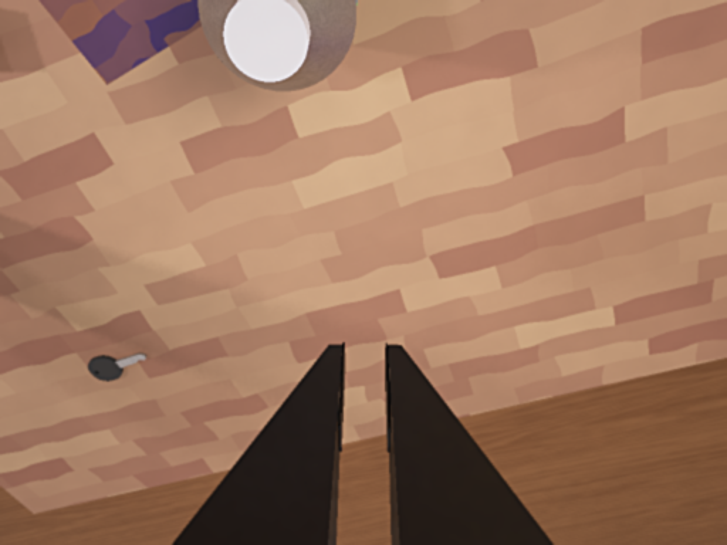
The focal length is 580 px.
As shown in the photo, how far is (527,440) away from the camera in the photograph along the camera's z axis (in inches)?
71.09

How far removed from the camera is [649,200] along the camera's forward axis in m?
0.407

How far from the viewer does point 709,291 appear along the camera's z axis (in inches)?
17.91

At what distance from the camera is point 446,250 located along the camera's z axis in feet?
1.407

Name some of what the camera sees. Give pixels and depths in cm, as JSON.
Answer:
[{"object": "key", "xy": [111, 365], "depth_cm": 48.7}]

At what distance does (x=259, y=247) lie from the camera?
42.5cm

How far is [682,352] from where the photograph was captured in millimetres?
493

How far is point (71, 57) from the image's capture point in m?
0.344

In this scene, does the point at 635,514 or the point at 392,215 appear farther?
the point at 635,514

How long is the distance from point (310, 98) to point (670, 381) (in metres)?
1.637

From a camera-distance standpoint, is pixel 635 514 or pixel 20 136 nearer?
pixel 20 136

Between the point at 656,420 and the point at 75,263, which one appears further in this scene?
the point at 656,420

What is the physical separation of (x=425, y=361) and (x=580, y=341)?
12.9cm

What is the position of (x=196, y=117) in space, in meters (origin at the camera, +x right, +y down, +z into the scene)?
(-0.105, -0.098, 0.367)

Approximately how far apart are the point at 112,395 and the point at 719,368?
5.439 ft

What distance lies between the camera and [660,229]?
421 millimetres

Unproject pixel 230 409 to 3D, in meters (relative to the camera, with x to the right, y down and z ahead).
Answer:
(-0.120, 0.124, 0.527)
